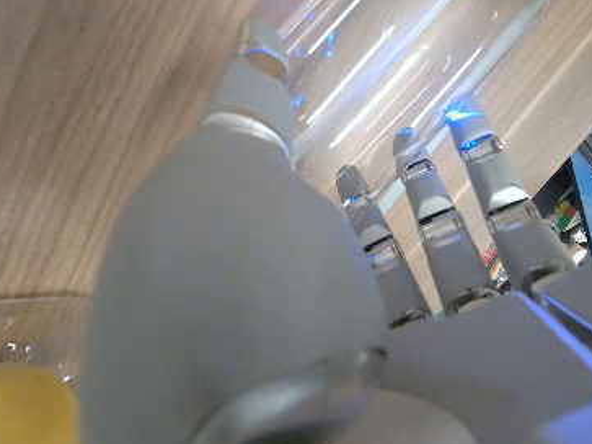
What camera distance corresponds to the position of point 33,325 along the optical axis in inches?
9.54

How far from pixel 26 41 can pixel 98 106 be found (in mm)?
33

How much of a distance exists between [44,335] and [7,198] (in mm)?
95

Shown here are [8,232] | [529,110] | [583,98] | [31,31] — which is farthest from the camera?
[583,98]

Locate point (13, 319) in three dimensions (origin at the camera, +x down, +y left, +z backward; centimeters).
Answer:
(5.3, 16.4, -23.6)

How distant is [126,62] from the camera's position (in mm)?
182

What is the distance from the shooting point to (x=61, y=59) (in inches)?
6.76

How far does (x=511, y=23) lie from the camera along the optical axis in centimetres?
26.5

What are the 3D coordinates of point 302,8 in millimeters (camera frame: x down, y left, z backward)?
(-104, -5, -196)

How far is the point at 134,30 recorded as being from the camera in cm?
17.5

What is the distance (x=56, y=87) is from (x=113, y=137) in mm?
30

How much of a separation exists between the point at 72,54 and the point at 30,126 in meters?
0.037

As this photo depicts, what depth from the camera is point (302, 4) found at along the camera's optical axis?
19.5 cm

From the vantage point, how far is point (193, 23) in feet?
0.599

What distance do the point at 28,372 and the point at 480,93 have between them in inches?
14.72

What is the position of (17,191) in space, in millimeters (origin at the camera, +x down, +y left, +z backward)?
(-13, 134, -196)

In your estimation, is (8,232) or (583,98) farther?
(583,98)

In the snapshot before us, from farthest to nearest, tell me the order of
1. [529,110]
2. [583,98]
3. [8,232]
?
[583,98] > [529,110] > [8,232]

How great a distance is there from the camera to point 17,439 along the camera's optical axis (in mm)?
193

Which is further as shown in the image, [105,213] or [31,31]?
[105,213]

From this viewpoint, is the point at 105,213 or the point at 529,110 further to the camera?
the point at 529,110

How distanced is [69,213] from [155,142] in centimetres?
5.8

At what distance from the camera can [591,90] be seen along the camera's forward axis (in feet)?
1.250
